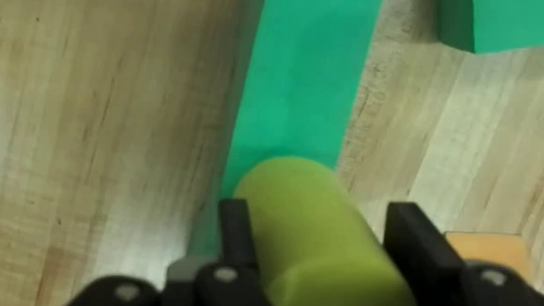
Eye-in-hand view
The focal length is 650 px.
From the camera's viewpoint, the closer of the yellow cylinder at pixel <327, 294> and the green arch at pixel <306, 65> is the yellow cylinder.
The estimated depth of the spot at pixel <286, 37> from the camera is 21.1 cm.
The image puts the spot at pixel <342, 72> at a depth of 21.5 cm.
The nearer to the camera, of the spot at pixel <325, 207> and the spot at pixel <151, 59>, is the spot at pixel <325, 207>.
